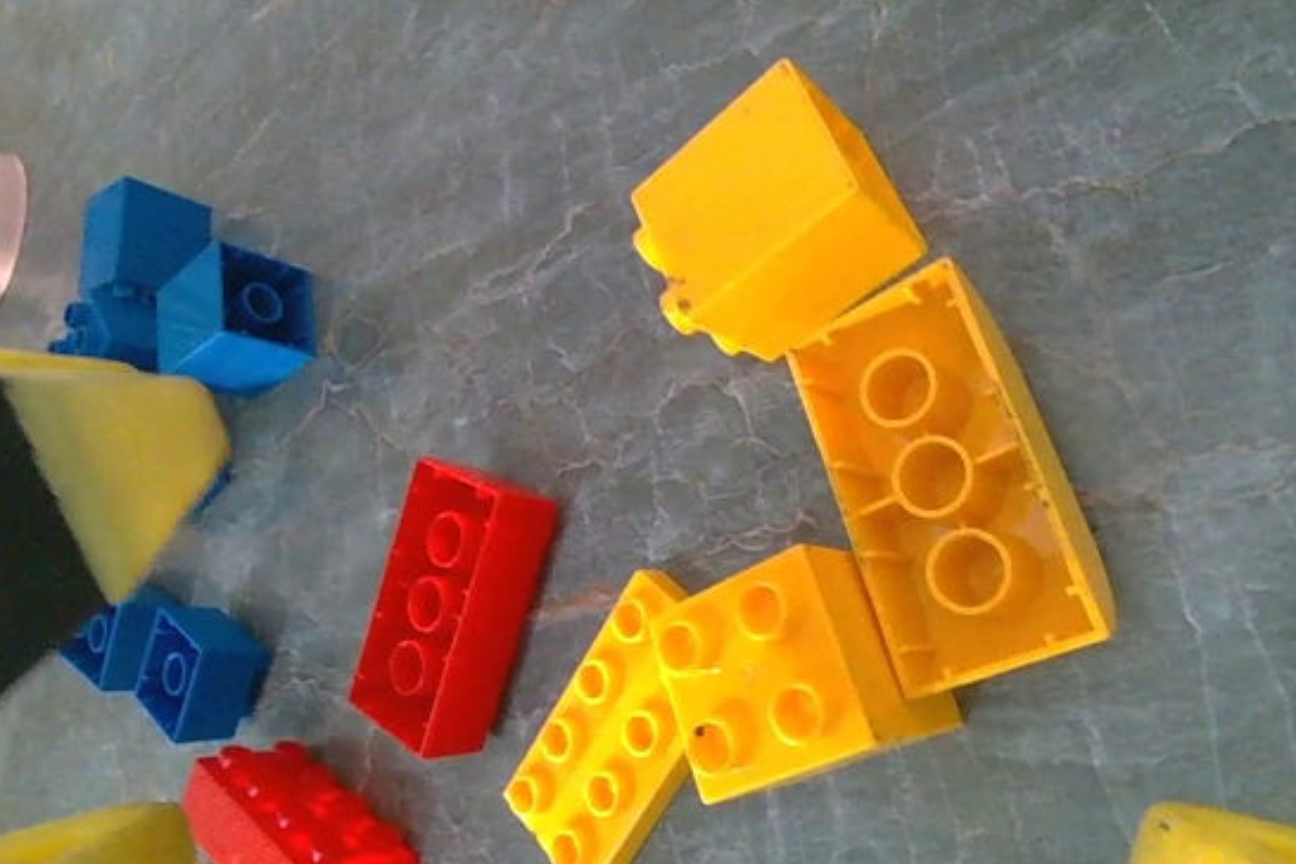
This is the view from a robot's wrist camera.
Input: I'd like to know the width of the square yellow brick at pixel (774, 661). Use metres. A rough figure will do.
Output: 0.03
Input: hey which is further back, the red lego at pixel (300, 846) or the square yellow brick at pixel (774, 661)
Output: red lego
